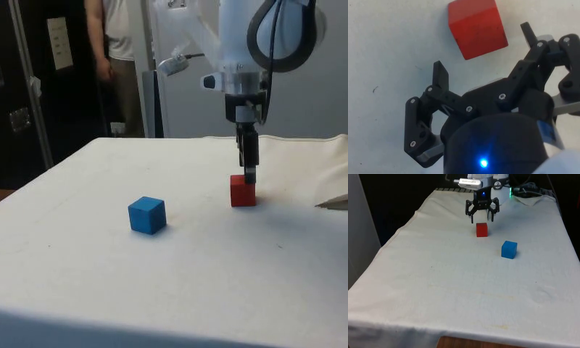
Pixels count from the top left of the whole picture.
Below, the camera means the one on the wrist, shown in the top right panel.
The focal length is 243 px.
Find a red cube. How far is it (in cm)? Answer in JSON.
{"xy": [476, 22], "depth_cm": 24.0}
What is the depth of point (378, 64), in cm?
33.3
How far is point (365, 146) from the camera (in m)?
0.46
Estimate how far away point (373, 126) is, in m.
0.42
